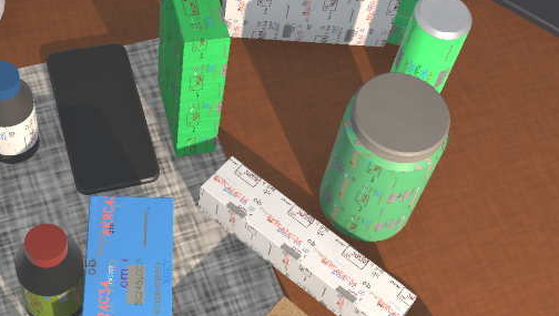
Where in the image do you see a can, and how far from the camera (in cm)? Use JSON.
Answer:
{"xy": [434, 38], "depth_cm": 85.8}

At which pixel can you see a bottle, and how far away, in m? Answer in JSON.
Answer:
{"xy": [50, 276], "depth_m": 0.745}

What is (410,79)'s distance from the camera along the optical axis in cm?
79.9

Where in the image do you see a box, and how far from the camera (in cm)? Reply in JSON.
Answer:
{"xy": [305, 251], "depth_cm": 83.2}

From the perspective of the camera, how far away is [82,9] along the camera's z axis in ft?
3.23

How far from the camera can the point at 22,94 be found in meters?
0.83

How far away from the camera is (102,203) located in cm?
79.6

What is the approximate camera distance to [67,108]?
2.997ft

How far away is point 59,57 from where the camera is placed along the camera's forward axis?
0.94m

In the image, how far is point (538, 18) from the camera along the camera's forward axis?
1.04 m

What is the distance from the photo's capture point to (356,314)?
823 mm
